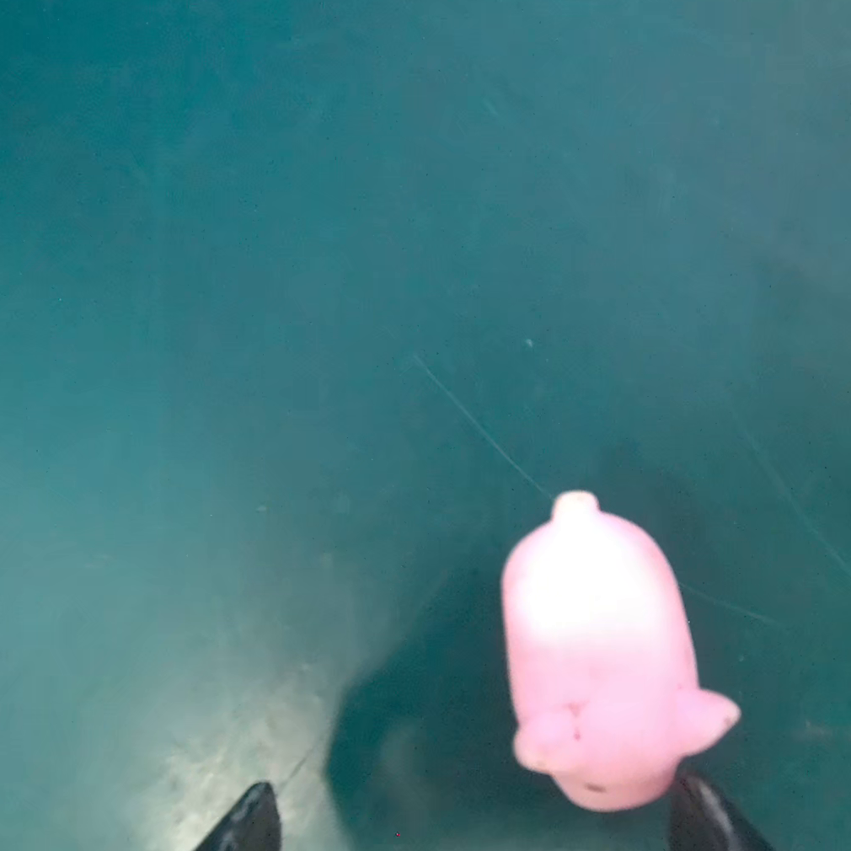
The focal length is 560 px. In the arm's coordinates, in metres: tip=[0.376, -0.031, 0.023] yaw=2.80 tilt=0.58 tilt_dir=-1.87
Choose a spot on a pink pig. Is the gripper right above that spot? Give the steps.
Pink pig: pixel (618, 712)
Going straight down, the gripper lands at: (465, 777)
Gap right in the picture ~ 0.022 m
Gap up in the picture ~ 0.018 m
Picture right, in the arm's axes = (cos(yaw), sin(yaw)) = (cos(2.80), sin(2.80)) = (-0.942, 0.335)
Picture up, in the arm's axes = (-sin(yaw), cos(yaw)) = (-0.335, -0.942)
Move = gap right * picture right + gap up * picture up = 0.022 * (-0.942, 0.335) + 0.018 * (-0.335, -0.942) = (-0.027, -0.010) m
Target = tip + move = (0.376, -0.031) + (-0.027, -0.010) = (0.349, -0.041) m
Distance to move = sqrt((-0.027)**2 + (-0.010)**2) = 0.029 m
Lined up (within 0.02 m)? 0.029 >= 0.02, so no
